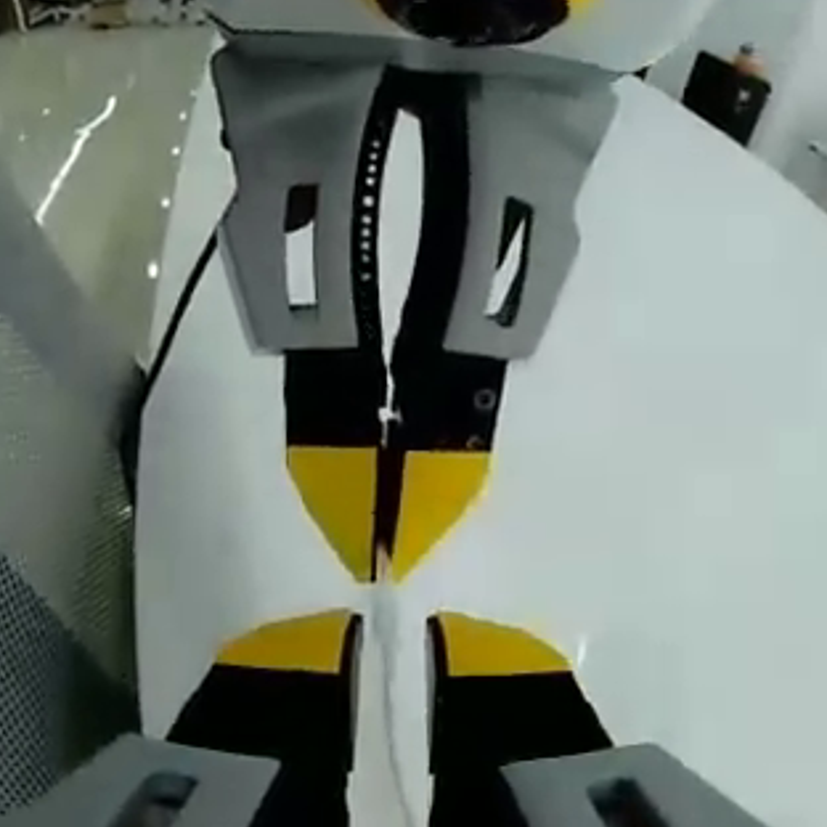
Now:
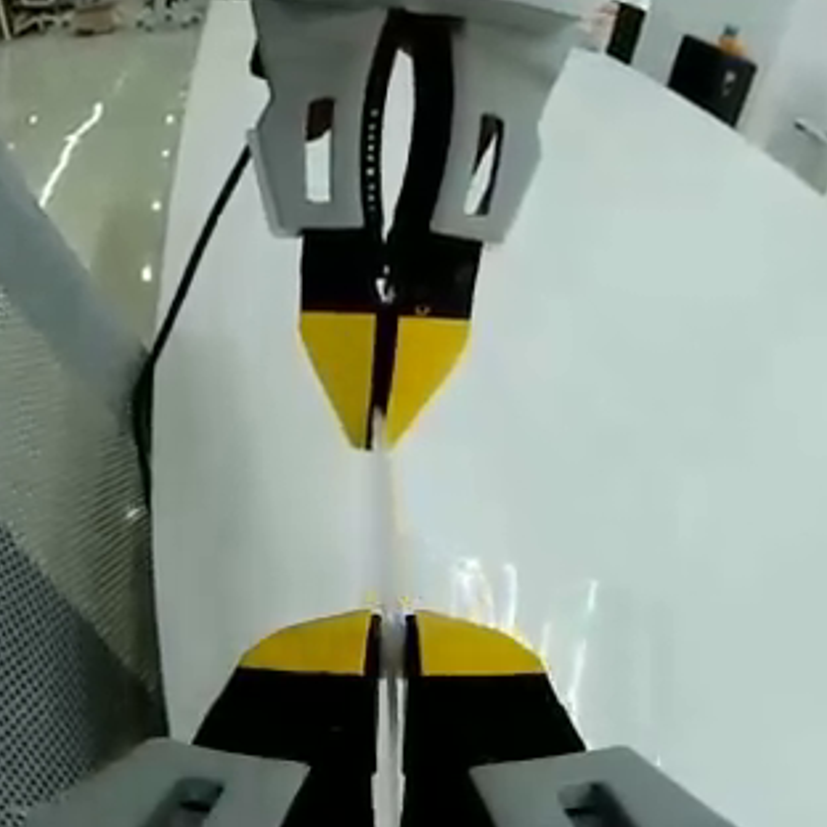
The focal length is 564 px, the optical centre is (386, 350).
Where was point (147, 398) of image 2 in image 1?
[136, 420]
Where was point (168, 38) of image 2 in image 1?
[182, 35]
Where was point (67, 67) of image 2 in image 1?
[81, 60]
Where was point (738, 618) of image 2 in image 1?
[726, 659]
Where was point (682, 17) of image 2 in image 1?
[698, 33]
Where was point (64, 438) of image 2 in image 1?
[52, 451]
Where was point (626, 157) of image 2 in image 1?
[637, 175]
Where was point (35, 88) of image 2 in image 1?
[49, 80]
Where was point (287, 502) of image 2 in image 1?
[273, 526]
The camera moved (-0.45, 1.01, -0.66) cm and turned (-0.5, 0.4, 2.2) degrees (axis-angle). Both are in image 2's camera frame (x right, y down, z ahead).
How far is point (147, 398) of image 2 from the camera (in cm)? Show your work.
Same point in image 1: (136, 420)
Lens distortion: too large to triangulate
Depth by eye: about 29.6 cm
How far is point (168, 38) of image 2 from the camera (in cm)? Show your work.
Same point in image 1: (182, 35)
Lens distortion: too large to triangulate
Depth by eye: about 393.5 cm
